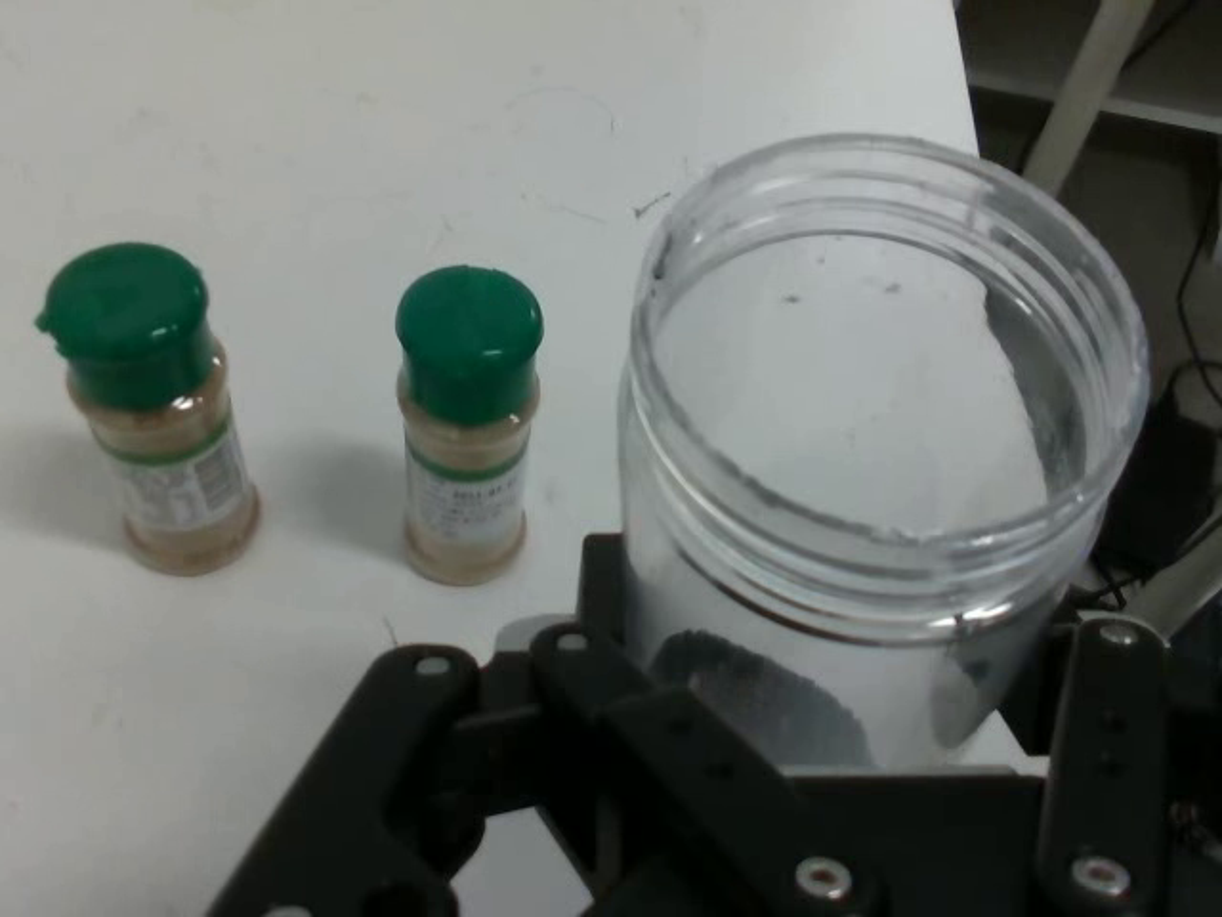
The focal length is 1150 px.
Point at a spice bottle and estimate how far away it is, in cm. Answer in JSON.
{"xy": [125, 306], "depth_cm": 27.1}
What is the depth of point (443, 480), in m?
0.310
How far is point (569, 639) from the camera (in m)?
0.145
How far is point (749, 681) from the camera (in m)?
0.155
